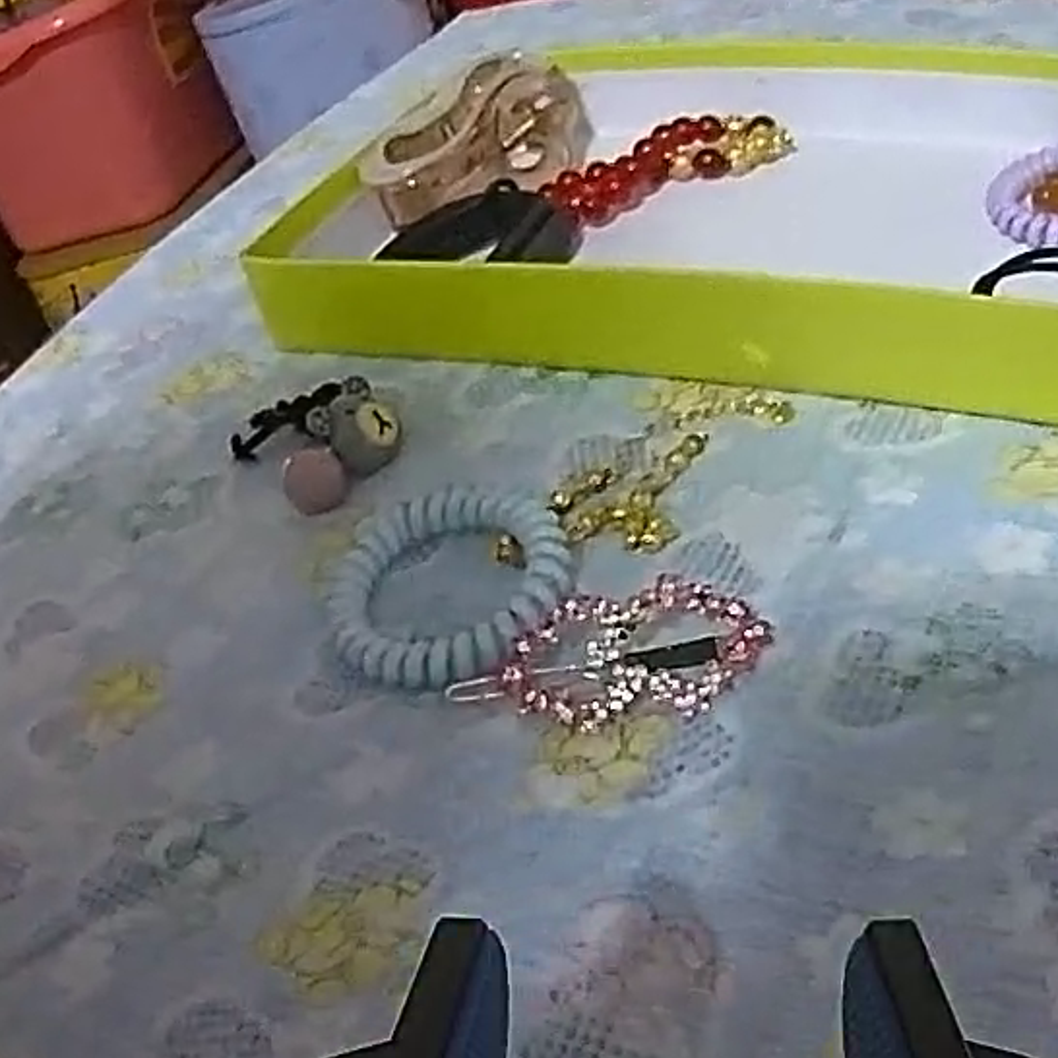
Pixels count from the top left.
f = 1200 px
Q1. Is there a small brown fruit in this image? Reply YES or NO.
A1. NO

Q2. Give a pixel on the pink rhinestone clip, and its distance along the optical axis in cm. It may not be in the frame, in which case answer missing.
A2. x=648, y=661, 22.9 cm

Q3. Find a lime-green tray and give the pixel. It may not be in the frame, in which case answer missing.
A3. x=754, y=328

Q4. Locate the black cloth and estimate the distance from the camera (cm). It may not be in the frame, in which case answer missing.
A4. missing

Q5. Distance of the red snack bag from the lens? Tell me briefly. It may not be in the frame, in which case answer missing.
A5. missing

